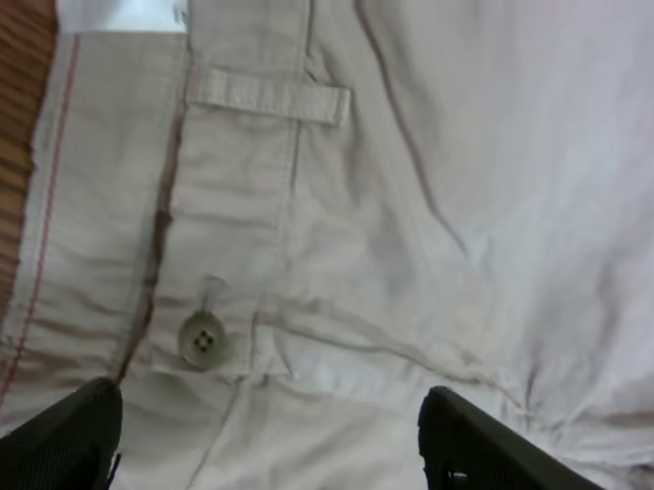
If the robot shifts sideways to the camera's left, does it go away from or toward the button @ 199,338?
Toward

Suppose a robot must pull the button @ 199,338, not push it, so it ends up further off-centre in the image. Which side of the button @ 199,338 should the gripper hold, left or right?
Left

